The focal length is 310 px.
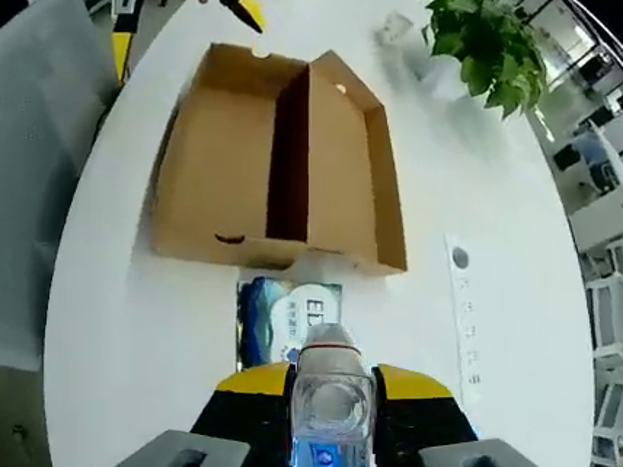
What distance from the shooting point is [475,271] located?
0.492 meters

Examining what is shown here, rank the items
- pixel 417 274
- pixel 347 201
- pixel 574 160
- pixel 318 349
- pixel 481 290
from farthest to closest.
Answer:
pixel 574 160 → pixel 481 290 → pixel 417 274 → pixel 347 201 → pixel 318 349

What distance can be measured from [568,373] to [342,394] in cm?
79.1

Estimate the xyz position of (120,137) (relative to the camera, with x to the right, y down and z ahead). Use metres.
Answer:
(-0.271, -0.130, 0.356)

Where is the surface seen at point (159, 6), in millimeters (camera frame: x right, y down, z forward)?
(-1109, -1565, 1523)

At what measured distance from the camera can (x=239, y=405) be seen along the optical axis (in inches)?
2.94

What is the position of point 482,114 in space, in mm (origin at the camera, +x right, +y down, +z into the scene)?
(491, -345, 743)

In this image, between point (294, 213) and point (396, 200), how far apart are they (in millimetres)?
164

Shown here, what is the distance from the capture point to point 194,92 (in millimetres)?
374

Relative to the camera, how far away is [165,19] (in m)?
1.501

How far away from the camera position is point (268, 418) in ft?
0.231

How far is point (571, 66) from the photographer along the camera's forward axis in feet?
11.598

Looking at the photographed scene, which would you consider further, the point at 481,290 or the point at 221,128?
the point at 481,290

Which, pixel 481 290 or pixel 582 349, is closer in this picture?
pixel 481 290

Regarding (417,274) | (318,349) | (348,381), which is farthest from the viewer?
(417,274)

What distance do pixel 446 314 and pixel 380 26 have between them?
79.1cm

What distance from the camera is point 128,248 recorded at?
0.315 metres

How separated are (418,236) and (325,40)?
48.8 centimetres

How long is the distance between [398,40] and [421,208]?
1.825 ft

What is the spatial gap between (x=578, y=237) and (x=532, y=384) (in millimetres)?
2751

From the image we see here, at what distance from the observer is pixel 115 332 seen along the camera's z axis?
0.275 meters

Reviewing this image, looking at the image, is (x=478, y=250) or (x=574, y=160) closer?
(x=478, y=250)

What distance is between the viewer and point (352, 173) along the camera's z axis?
421 mm
